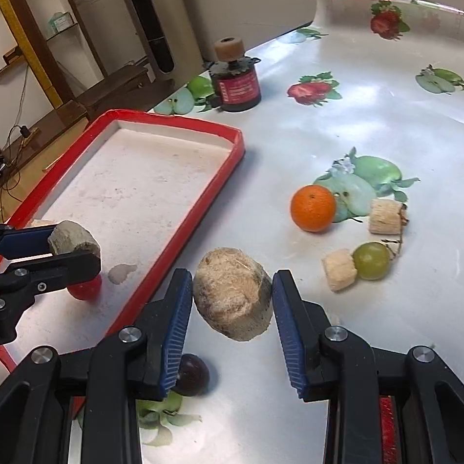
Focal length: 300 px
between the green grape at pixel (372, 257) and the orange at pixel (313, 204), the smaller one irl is the green grape.
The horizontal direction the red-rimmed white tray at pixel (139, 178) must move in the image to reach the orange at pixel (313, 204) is right.
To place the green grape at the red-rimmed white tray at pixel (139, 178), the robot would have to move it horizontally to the left in the image.
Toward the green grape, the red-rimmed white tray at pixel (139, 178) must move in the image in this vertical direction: down.
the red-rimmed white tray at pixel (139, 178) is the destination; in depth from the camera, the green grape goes farther
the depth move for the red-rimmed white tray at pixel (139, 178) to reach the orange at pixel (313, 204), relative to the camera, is closer
